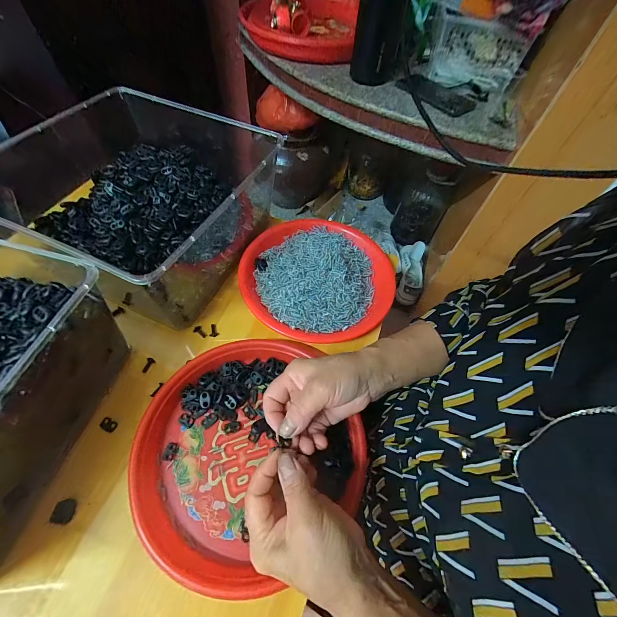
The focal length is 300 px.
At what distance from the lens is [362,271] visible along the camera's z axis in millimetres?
476

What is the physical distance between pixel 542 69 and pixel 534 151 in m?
0.24

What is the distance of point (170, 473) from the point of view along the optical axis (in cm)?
31.9

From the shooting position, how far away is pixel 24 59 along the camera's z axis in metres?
0.58

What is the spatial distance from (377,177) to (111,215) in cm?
113.9

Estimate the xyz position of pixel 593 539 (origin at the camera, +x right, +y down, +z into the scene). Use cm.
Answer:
(13.9, 11.3, 14.6)

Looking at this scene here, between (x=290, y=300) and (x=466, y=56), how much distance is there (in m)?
0.73

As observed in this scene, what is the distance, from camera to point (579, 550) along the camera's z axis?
0.15 m

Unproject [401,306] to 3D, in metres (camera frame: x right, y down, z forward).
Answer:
(0.322, -0.008, 1.039)

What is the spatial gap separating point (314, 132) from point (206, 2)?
0.44 m

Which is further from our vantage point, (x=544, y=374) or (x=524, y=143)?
(x=524, y=143)

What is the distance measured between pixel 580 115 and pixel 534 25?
276mm

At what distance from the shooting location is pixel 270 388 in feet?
0.98

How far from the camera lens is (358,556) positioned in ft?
0.74

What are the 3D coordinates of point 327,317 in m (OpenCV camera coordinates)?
(0.026, 0.012, 0.410)

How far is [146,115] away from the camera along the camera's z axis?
19.50 inches

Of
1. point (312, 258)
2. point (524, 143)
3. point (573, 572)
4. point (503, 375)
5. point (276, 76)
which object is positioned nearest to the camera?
point (573, 572)

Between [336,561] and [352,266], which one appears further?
[352,266]

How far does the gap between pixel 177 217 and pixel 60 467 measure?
332 millimetres

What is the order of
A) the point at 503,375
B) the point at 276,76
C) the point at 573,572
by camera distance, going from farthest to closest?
the point at 276,76 → the point at 503,375 → the point at 573,572

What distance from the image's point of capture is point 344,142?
1100mm

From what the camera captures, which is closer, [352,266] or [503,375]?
[503,375]

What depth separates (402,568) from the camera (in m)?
0.30
